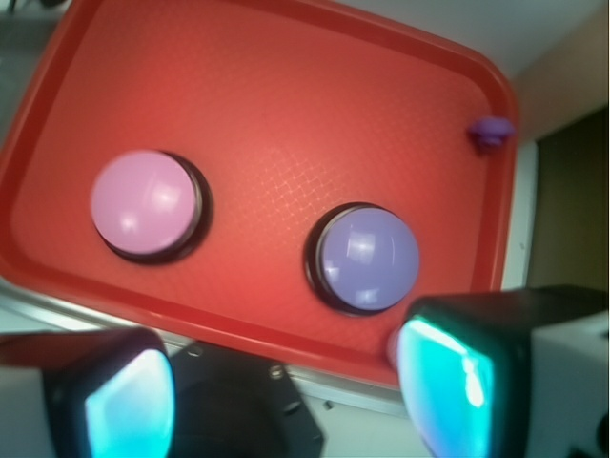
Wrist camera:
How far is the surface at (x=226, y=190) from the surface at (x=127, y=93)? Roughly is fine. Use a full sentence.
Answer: The surface at (x=226, y=190) and the surface at (x=127, y=93) are 118 millimetres apart.
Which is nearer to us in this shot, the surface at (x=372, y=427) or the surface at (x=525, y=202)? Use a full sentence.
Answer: From the camera's viewpoint, the closer of the surface at (x=372, y=427) and the surface at (x=525, y=202) is the surface at (x=372, y=427).
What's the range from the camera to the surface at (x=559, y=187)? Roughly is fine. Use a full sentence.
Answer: The surface at (x=559, y=187) sits 257 millimetres from the camera.
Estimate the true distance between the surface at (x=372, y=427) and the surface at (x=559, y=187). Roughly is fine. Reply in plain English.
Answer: Straight-line distance, the surface at (x=372, y=427) to the surface at (x=559, y=187): 259 millimetres.
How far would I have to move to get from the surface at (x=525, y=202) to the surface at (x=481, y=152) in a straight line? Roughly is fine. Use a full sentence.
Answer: The distance separating the surface at (x=525, y=202) and the surface at (x=481, y=152) is roughly 65 millimetres.
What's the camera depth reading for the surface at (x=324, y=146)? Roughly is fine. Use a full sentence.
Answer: The camera is separated from the surface at (x=324, y=146) by 264 millimetres.
